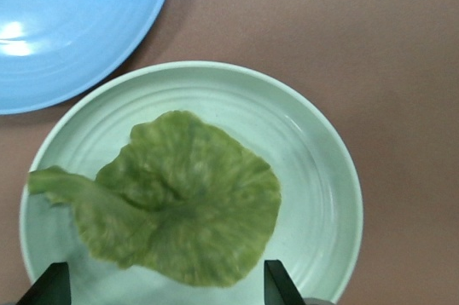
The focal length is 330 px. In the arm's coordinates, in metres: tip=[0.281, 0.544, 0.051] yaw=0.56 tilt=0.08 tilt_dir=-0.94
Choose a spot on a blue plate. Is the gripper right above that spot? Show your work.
Blue plate: at (26, 22)
Where the gripper would land: (171, 229)
Offset right in the picture ≈ -0.080 m
Offset up in the picture ≈ 0.123 m
Picture right, in the arm's axes = (cos(yaw), sin(yaw)) = (cos(0.56), sin(0.56)) = (0.847, 0.531)
Picture up, in the arm's axes = (-sin(yaw), cos(yaw)) = (-0.531, 0.847)
Move = offset right × picture right + offset up × picture up = -0.080 × (0.847, 0.531) + 0.123 × (-0.531, 0.847) = (-0.133, 0.062) m
New position = tip + move = (0.281, 0.544) + (-0.133, 0.062) = (0.148, 0.606) m
Length of the move = √((-0.133)² + 0.062²) = 0.147 m
Lined up (within 0.02 m)? 0.147 ≥ 0.02, so no
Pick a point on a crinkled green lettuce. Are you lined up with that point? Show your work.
Crinkled green lettuce: at (184, 204)
Where the gripper would land: (171, 229)
Offset right in the picture ≈ 0.008 m
Offset up in the picture ≈ 0.016 m
Picture right, in the arm's axes = (cos(yaw), sin(yaw)) = (cos(0.56), sin(0.56)) = (0.847, 0.531)
Picture up, in the arm's axes = (-sin(yaw), cos(yaw)) = (-0.531, 0.847)
Move = offset right × picture right + offset up × picture up = 0.008 × (0.847, 0.531) + 0.016 × (-0.531, 0.847) = (-0.002, 0.018) m
New position = tip + move = (0.281, 0.544) + (-0.002, 0.018) = (0.279, 0.562) m
Length of the move = √((-0.002)² + 0.018²) = 0.018 m
Lined up (within 0.02 m)? 0.018 < 0.02, so yes
